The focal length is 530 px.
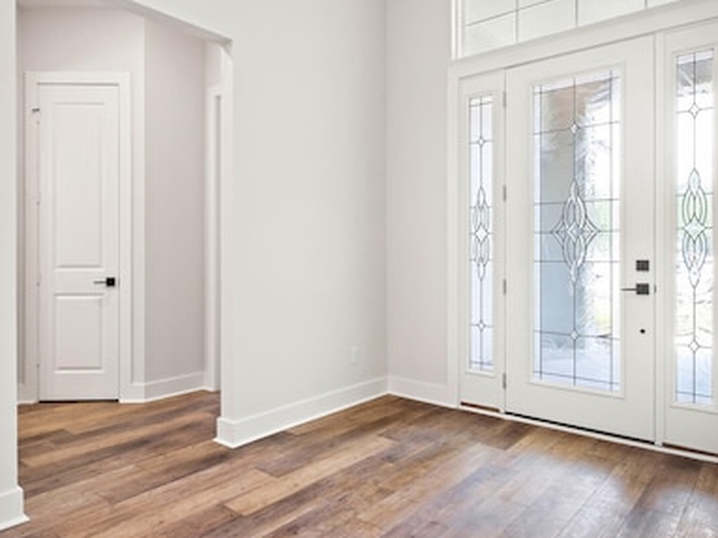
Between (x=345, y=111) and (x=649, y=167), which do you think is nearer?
(x=649, y=167)

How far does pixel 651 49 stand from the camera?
329 cm

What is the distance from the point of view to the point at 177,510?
8.07ft

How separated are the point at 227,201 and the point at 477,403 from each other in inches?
93.4

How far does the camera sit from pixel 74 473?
2.83 metres

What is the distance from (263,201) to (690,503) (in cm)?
280

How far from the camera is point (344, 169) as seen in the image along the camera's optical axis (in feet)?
13.4

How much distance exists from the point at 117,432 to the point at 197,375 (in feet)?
3.96

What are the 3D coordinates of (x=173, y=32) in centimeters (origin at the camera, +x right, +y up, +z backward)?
(-160, 204, -439)

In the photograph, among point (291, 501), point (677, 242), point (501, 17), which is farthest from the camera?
point (501, 17)

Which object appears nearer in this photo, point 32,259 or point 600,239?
point 600,239

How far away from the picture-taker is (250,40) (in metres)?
3.31

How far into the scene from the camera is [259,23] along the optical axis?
3368mm

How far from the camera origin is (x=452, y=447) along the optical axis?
3351mm

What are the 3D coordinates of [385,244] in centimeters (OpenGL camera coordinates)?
(21, 22, -454)

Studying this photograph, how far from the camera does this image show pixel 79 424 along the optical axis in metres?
3.64

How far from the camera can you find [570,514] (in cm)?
255

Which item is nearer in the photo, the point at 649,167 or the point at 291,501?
the point at 291,501

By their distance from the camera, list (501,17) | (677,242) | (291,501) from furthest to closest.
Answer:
1. (501,17)
2. (677,242)
3. (291,501)

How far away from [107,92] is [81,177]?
734 millimetres

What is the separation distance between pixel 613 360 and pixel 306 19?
3096 mm

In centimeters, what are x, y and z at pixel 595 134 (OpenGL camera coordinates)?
(152, 89, -353)

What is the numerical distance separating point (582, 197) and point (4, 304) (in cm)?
337
